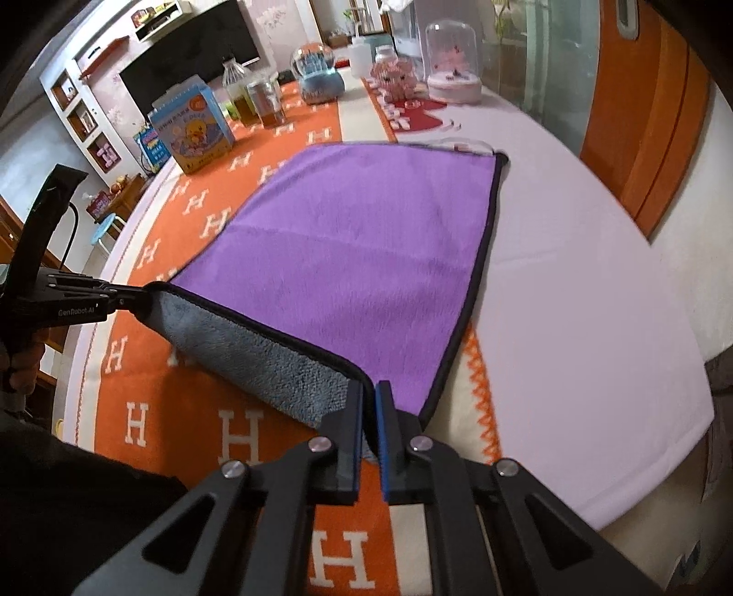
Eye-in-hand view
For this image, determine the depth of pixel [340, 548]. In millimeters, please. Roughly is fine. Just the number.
135
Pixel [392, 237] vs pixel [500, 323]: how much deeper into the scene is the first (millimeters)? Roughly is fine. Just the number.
49
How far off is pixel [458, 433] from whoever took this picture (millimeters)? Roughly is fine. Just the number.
159
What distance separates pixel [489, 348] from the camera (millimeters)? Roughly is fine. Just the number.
182
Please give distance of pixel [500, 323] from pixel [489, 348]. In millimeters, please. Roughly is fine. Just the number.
22
